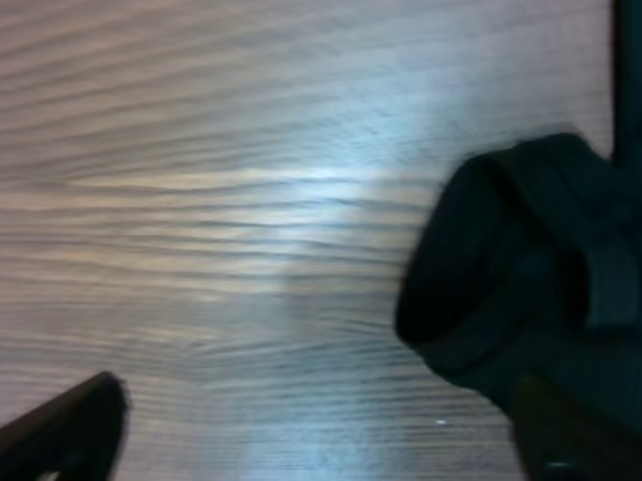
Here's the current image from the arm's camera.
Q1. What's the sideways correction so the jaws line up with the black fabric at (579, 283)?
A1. 3.7 inches right

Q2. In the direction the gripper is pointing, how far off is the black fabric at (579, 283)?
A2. 2.5 inches

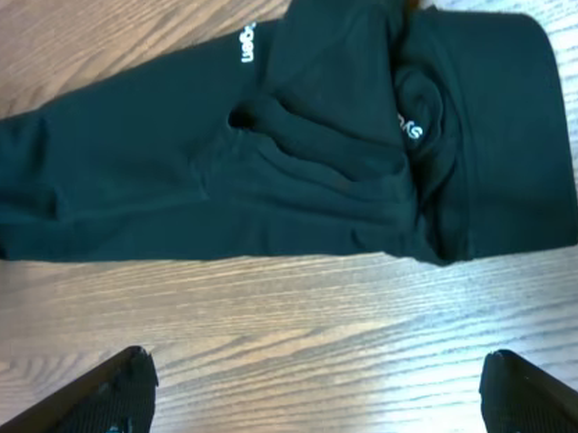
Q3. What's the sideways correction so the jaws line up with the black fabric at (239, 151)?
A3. 2.2 inches left

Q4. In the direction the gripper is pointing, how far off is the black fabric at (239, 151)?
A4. 9.1 inches

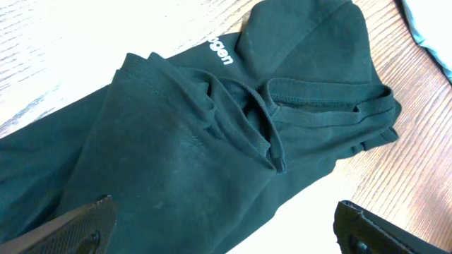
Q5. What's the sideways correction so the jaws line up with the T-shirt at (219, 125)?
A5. 0.2 inches left

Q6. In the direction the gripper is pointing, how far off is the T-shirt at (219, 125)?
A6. 3.6 inches

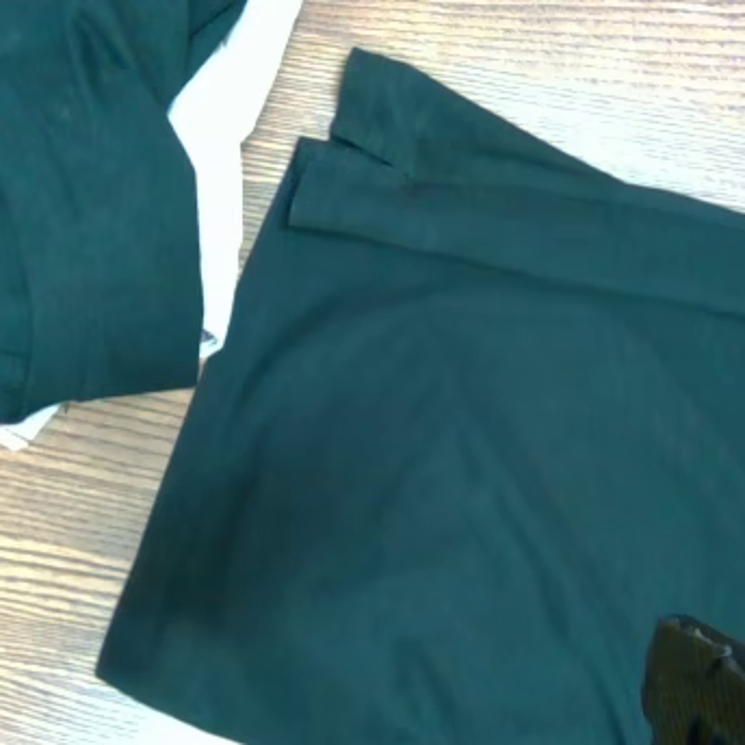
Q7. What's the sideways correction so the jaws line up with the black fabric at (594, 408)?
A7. 5.8 inches right

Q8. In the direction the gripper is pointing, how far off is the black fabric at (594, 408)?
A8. 10.2 inches

